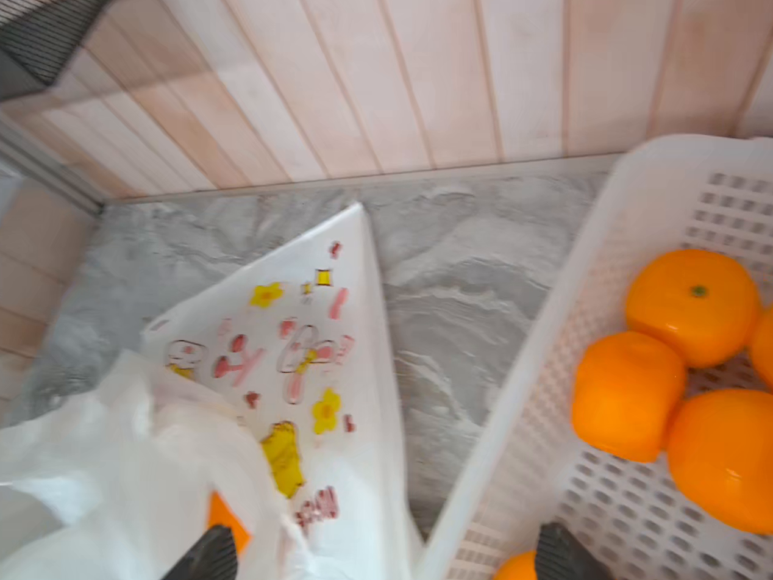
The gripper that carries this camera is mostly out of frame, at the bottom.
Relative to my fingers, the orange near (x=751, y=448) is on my right.
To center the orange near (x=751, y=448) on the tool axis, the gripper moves 19.2 cm right and 6.9 cm down.
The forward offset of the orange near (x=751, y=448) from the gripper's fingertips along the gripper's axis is 10.4 cm.
